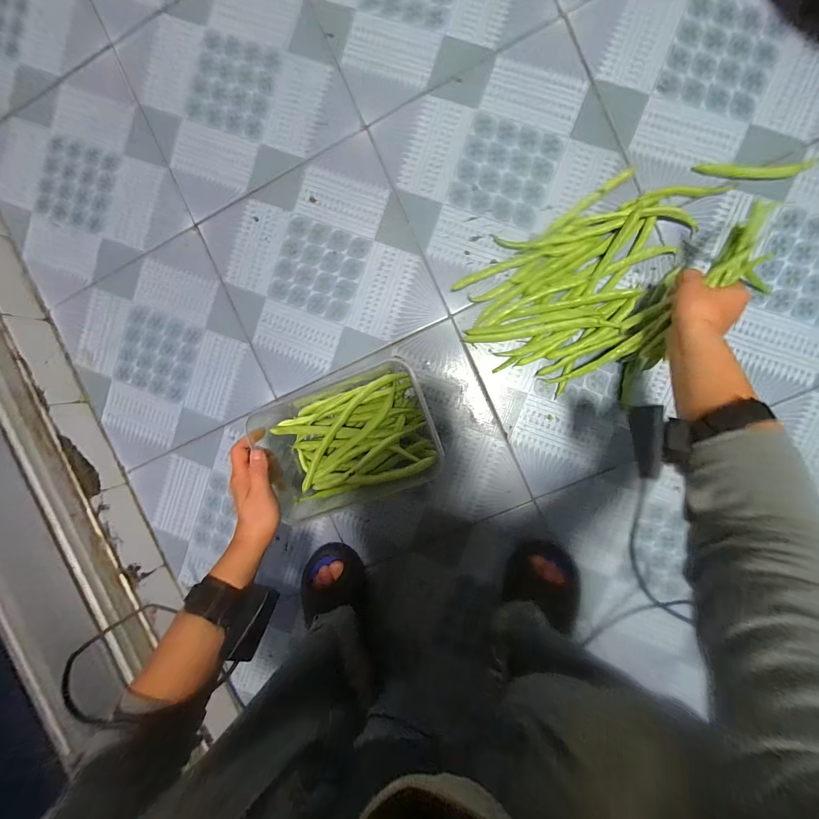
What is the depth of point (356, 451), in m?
0.425
